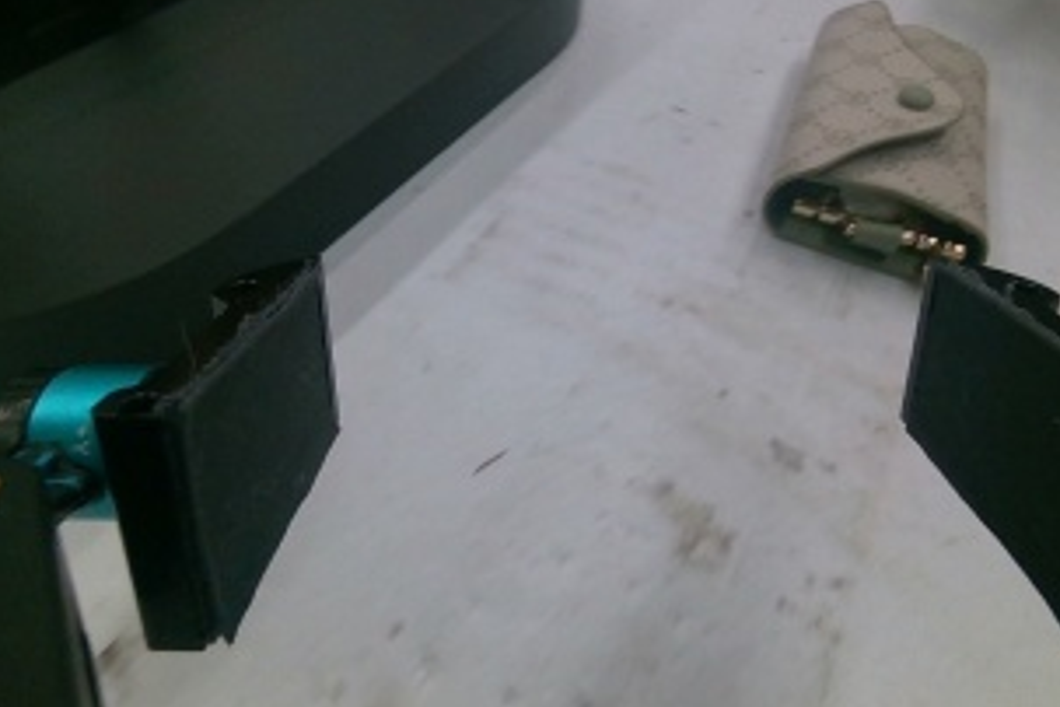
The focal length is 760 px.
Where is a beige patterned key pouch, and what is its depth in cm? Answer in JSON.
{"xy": [876, 197], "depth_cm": 21.3}
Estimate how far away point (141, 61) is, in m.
0.261
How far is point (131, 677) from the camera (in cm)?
13.8
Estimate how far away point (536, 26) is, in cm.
25.7
